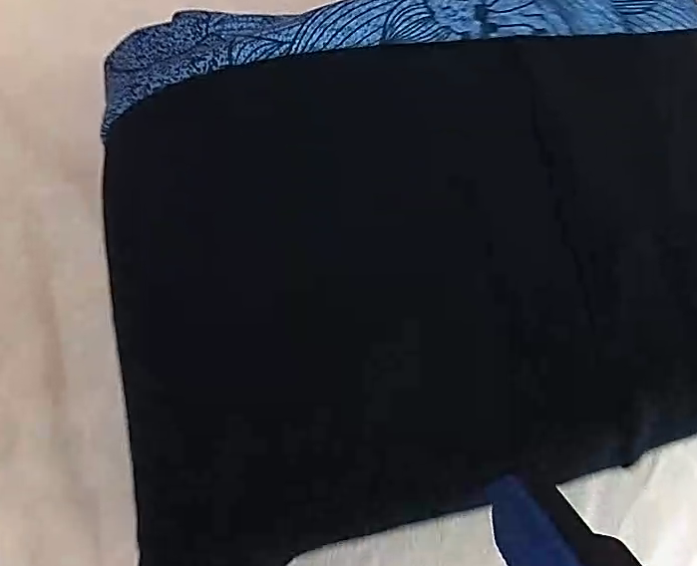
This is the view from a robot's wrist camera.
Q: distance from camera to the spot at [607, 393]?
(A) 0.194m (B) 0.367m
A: A
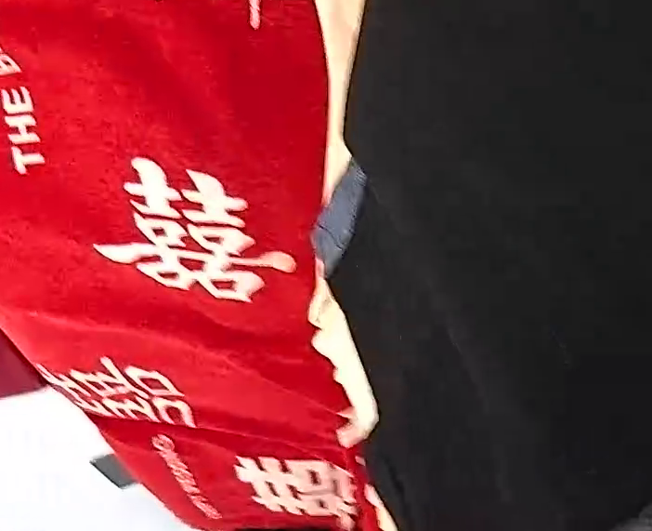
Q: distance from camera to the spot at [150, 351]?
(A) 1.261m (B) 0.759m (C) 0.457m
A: B
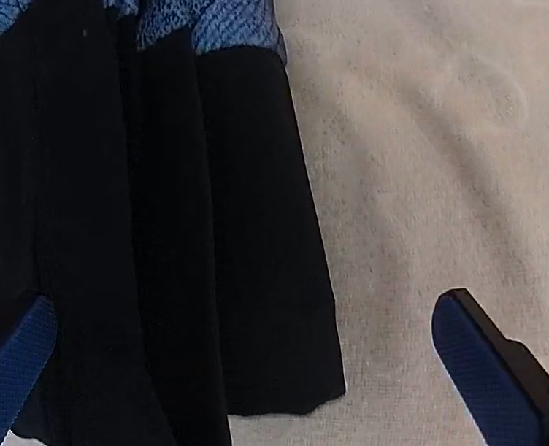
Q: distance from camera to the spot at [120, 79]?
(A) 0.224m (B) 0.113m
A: B
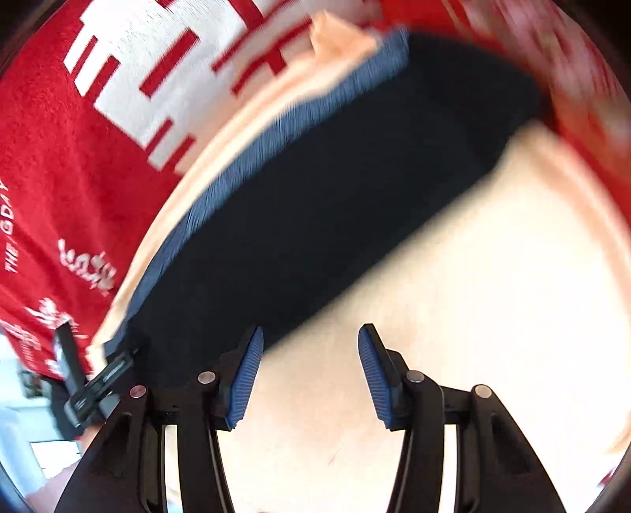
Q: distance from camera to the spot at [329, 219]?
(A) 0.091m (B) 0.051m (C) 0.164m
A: C
